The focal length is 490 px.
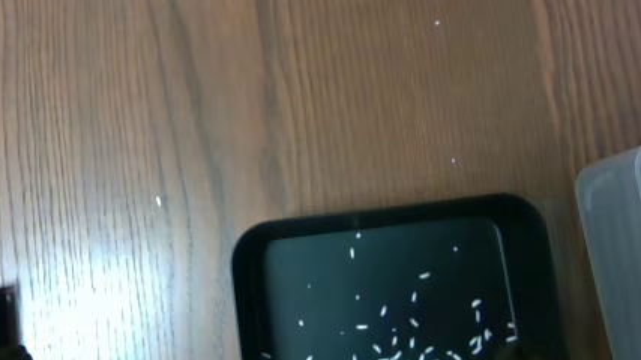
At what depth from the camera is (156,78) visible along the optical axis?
336mm

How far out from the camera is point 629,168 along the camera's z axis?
288mm

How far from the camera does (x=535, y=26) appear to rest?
1.196 ft

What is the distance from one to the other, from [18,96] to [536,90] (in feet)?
1.192

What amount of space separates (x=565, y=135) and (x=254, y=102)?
0.702 ft

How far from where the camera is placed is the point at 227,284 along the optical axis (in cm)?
32.1

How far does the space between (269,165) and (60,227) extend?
0.491ft

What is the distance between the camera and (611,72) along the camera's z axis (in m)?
0.364

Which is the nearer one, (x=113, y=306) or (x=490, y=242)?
(x=113, y=306)

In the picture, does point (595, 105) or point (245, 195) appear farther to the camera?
point (595, 105)

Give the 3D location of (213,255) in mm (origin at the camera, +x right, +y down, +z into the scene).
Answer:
(-72, 51, 322)

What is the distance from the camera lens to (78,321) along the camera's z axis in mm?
307

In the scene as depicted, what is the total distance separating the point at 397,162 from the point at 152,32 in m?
0.195

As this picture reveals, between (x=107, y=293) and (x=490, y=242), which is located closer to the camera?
(x=107, y=293)

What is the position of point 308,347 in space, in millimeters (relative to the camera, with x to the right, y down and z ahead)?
(-8, 109, 316)

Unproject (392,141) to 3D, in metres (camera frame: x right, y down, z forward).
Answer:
(0.048, -0.026, 0.343)

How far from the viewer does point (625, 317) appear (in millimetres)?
316

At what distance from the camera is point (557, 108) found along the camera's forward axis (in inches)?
14.04

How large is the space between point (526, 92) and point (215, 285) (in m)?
0.251

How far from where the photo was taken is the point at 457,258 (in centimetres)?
33.2

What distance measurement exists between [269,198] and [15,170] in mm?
179
